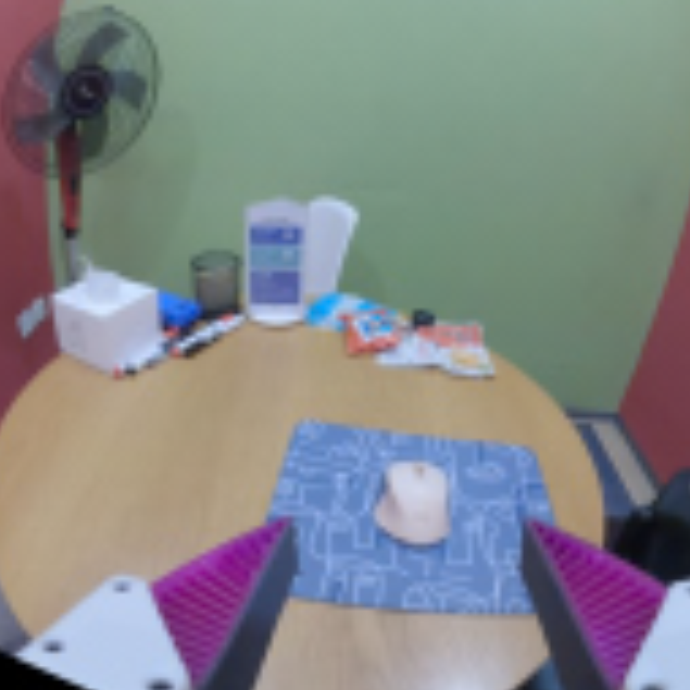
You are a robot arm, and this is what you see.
What is the distance between the camera and point <540, 24>? Tell me briefly.
The camera is 115 cm from point <540, 24>.

Measured from the camera, is point <290, 687> farther than point <567, 241>?
No

Give me the depth of point <165, 100>. Tell me briefly.
134 cm from the camera.

Depth reading at point <306, 105>? Tell me briefly.
It's roughly 134 cm from the lens.

From the camera, how far is point <464, 116>? Tell me briefly.
133 cm from the camera.

How far are point <567, 241> and point <306, 105> from each other? Tell me briefly.
About 99 cm apart.

Depth estimate for point <654, 247>, please. Tell me briefly.
It's 147 cm away.

Give me the direct distance from point <165, 100> to point <654, 247>. Tell me briefly.
~181 cm

